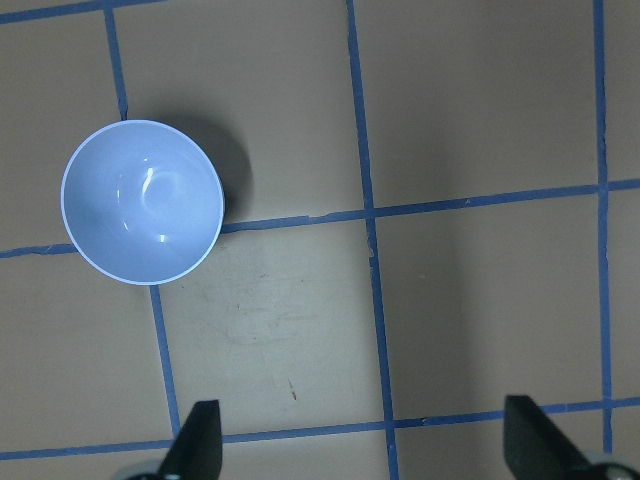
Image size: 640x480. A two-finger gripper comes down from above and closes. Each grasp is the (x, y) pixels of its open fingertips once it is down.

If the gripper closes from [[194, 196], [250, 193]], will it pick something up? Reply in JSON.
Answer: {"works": true}

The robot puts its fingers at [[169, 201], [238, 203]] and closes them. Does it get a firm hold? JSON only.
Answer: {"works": true}

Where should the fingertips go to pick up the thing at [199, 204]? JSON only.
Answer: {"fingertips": [[138, 112], [154, 197]]}

